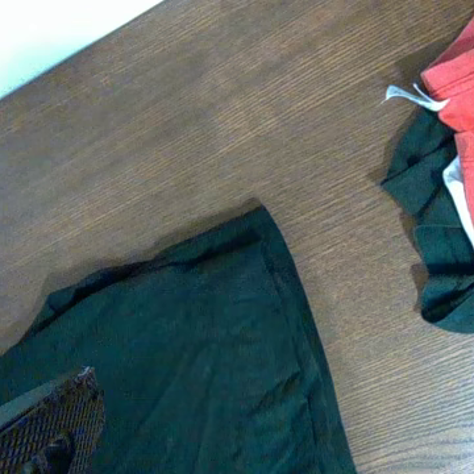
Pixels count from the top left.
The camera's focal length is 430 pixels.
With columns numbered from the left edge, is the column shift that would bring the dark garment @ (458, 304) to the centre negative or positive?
negative

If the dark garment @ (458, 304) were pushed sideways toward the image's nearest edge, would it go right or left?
right

